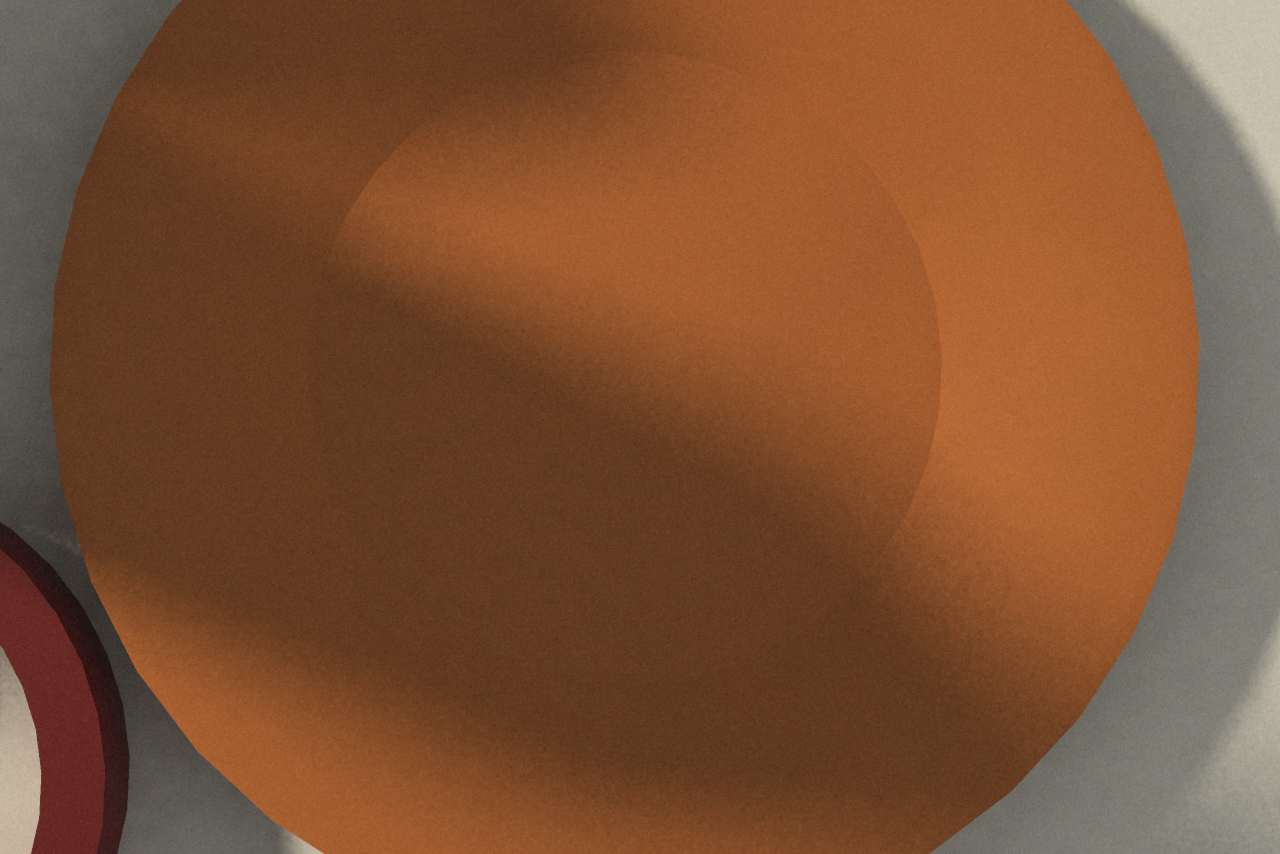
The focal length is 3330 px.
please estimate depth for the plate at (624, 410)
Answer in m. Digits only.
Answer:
0.520
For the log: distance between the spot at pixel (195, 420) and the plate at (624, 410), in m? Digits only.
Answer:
0.067
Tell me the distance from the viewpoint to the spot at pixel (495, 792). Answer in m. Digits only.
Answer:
0.512
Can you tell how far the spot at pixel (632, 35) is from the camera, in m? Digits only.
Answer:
0.520
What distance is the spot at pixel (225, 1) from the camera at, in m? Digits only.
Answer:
0.509
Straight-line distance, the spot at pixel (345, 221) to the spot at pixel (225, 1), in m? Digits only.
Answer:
0.039
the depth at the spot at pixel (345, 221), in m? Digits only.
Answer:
0.521
